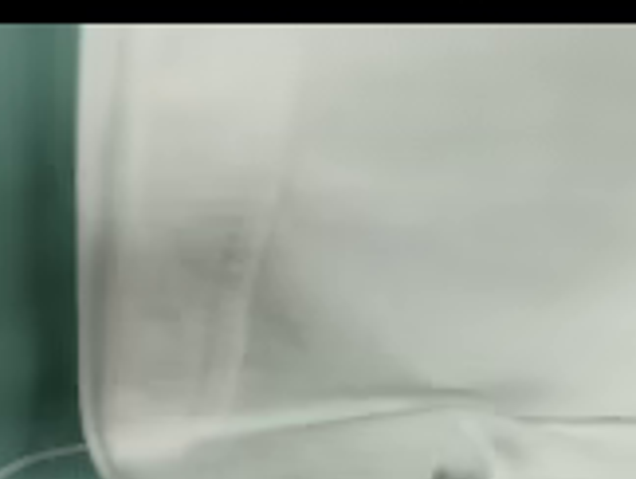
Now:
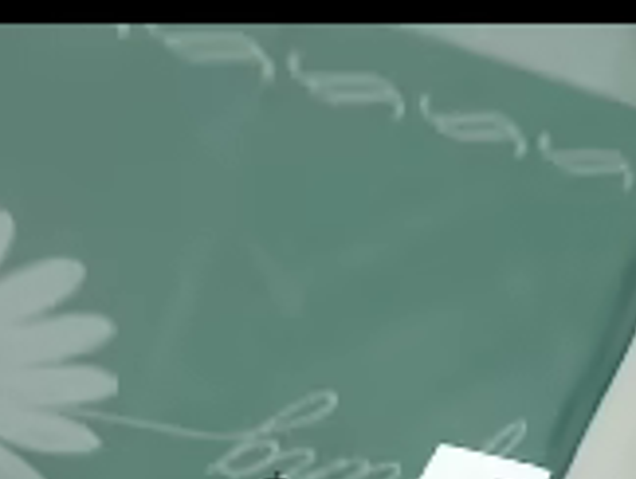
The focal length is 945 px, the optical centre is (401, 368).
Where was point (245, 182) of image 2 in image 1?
out of view
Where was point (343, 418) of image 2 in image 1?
out of view
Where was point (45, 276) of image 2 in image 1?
out of view
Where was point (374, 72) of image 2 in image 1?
out of view
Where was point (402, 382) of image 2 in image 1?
out of view
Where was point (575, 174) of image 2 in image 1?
out of view
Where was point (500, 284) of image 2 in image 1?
out of view
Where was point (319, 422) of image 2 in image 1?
out of view
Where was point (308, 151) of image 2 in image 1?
out of view
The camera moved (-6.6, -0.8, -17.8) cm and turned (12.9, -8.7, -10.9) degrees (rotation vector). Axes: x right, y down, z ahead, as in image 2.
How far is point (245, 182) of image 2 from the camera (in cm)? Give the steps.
In image 1: out of view, so can't triangulate
Depth ≈ 24.3 cm
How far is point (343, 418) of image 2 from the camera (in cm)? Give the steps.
In image 1: out of view, so can't triangulate
Depth ≈ 28.6 cm
